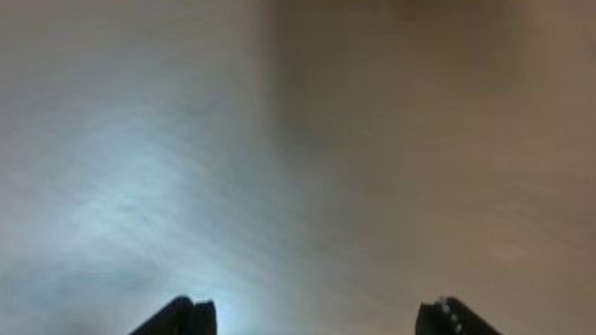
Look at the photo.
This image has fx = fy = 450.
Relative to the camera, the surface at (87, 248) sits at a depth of 201mm.
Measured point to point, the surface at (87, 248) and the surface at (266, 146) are 91mm apart.
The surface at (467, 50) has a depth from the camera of 193mm.
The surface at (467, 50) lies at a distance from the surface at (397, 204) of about 76mm.
